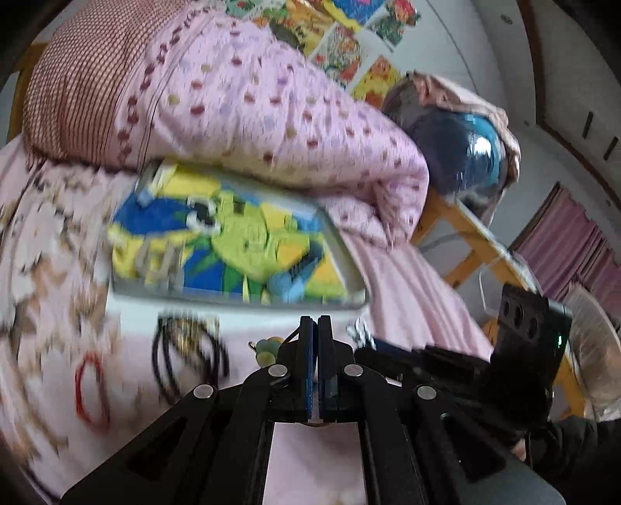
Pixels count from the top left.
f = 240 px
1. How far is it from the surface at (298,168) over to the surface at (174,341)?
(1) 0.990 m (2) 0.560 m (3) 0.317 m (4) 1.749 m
3
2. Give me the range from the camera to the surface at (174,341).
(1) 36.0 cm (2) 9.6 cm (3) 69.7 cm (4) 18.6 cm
4
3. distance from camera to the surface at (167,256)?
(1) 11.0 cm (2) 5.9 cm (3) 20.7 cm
3
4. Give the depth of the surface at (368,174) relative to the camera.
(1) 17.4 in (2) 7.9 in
1
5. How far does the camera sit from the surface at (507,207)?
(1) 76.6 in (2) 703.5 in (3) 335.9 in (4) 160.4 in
1
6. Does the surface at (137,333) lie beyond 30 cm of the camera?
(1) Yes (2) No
2
